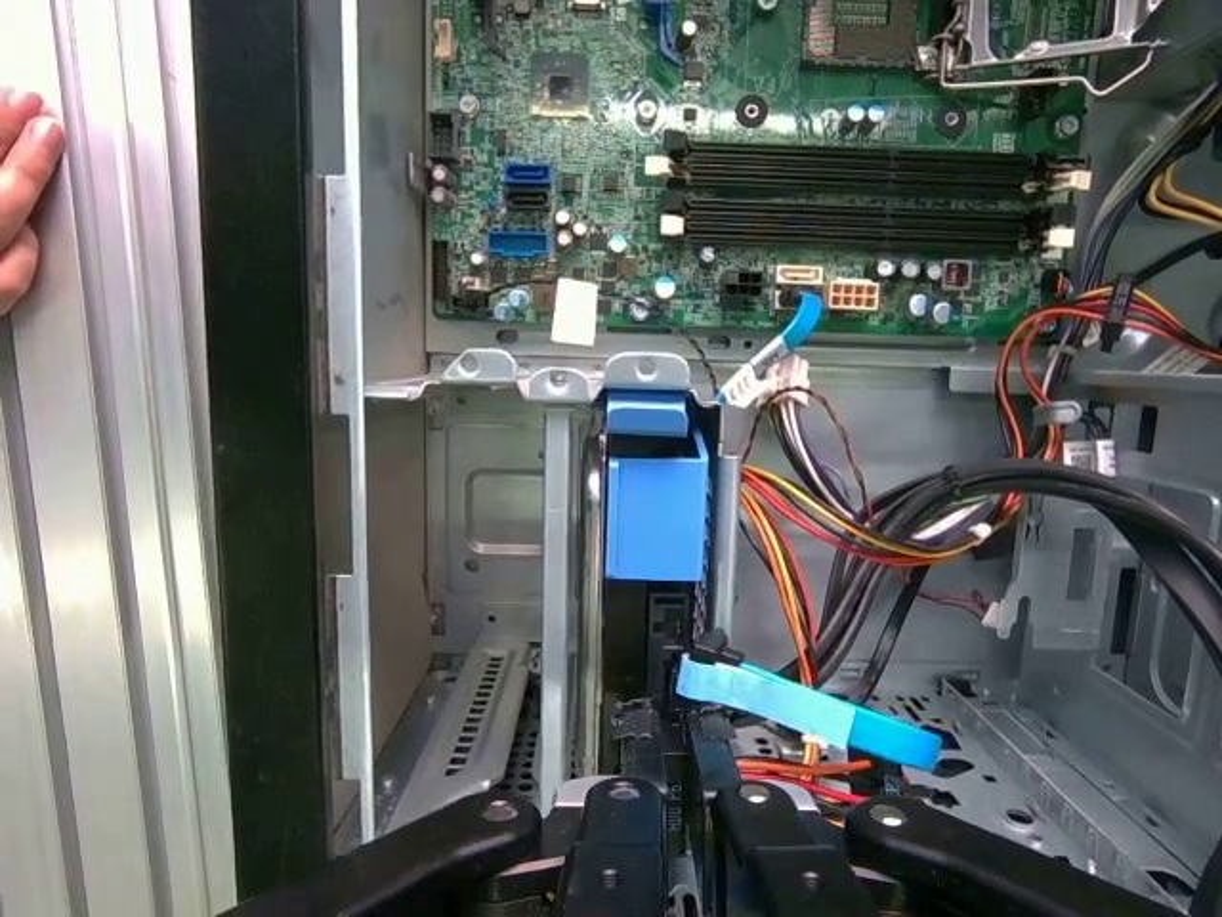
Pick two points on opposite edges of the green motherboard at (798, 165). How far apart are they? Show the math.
Physical span ≈ 23.0 cm
Edges: (430, 158), (1049, 170)
Span in pixels = √((1049 - 430)² + (170 - 158)²) = 619 px
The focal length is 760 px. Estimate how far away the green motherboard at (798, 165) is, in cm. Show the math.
Depth = focal length · physical span / span in pixels = 760 · 23.0 / 619 = 28.2 cm
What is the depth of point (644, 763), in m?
0.15
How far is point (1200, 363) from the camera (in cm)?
25.8
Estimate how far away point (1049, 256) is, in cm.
29.3
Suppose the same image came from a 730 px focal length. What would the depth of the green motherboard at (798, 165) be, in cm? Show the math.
Depth = focal length · physical span / span in pixels = 730 · 23.0 / 619 = 27.1 cm
